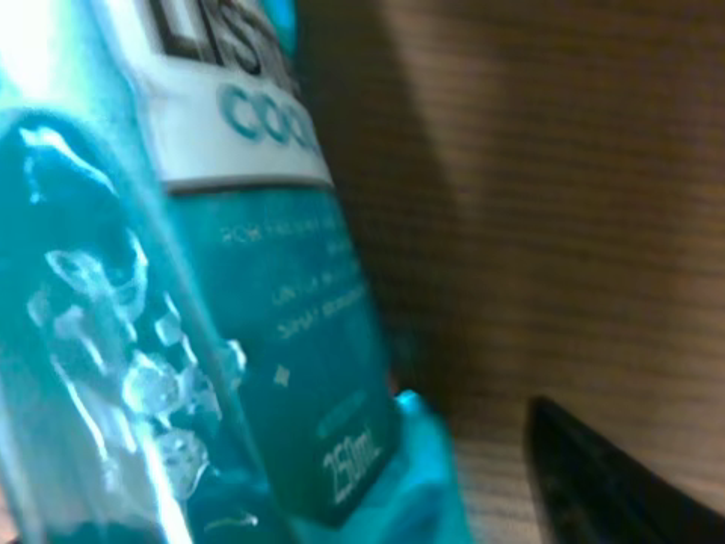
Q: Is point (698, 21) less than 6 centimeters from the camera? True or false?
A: False.
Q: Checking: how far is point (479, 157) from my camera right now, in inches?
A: Approx. 4.0 inches.
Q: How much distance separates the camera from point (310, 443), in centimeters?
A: Approx. 6.4 centimeters.
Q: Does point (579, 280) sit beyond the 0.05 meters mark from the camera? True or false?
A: True.
